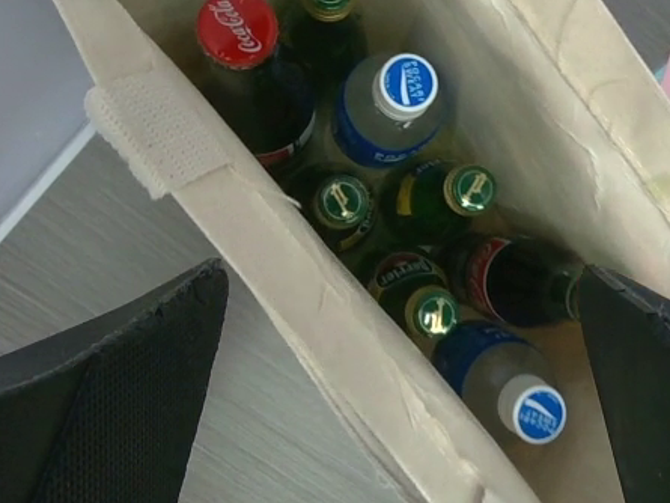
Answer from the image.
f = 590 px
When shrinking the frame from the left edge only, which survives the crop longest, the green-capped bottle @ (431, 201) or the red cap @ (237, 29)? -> the green-capped bottle
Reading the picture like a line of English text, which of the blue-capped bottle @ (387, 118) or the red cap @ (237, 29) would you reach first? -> the red cap
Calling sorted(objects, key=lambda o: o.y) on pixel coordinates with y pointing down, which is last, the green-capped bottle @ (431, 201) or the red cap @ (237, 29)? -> the green-capped bottle
